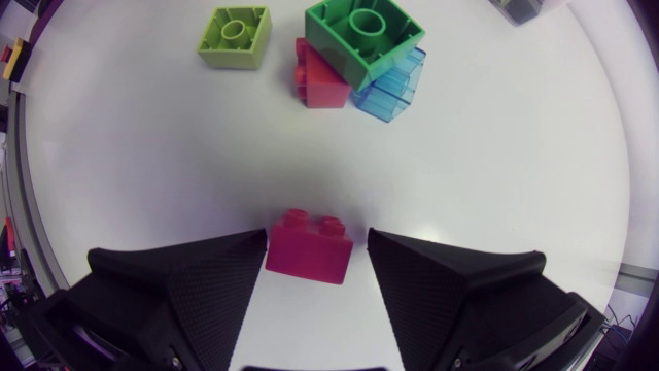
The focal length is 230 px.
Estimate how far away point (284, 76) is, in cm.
12.0
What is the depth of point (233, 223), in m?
0.115
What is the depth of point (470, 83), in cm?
12.5
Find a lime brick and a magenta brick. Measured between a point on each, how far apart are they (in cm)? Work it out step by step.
Lime brick: at (236, 33), depth ≈ 10.7 cm
Magenta brick: at (307, 253), depth ≈ 8.6 cm
Offset in the image plane ≈ 11.6 cm
Depth offset = 10.7 - 8.6 = 2.1 cm
Total distance = √(offset in the image plane² + depth offset²) = √(11.6² + 2.1²) = 11.8 cm
